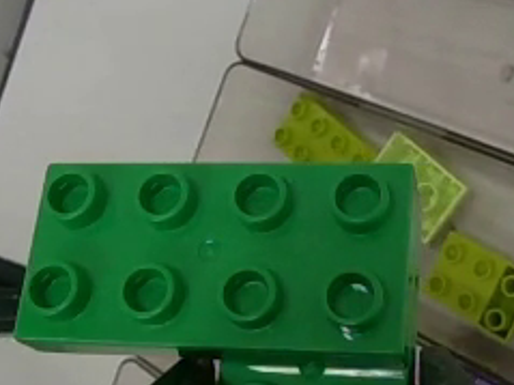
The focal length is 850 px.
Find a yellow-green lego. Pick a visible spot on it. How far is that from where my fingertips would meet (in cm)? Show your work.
Where the fingertips would meet: at (318, 368), depth ≈ 14.9 cm
Yellow-green lego: at (476, 282), depth ≈ 36.8 cm
Forward = object depth − fingertip depth = 36.8 − 14.9 = 21.9 cm
Right of the fingertips ≈ 6.0 cm
Down from the fingertips ≈ -0.8 cm
Distance = √(forward² + right² + down²) = √(21.9² + 6.0² + (-0.8)²) = 22.7 cm
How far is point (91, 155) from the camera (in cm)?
55.5
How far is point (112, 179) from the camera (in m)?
0.137
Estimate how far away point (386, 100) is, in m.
0.429
